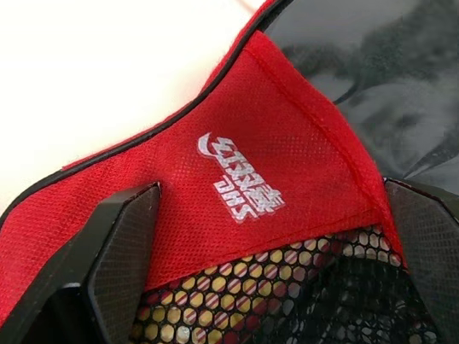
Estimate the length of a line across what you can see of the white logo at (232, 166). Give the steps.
Actual size ≈ 2.9 cm
Opposite edges: (216, 138), (262, 215)
Size in the image = √((262 − 216)² + (215 − 138)²) = 90 px
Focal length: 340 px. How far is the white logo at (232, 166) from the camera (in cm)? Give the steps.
Depth = focal length × actual size / size in the image = 340 × 2.9 / 90 = 11.0 cm
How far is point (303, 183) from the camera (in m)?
0.104
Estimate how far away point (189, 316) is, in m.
0.088
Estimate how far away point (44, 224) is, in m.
0.099
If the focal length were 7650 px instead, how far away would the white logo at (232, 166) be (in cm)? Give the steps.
Depth = focal length × actual size / size in the image = 7650 × 2.9 / 90 = 246.5 cm
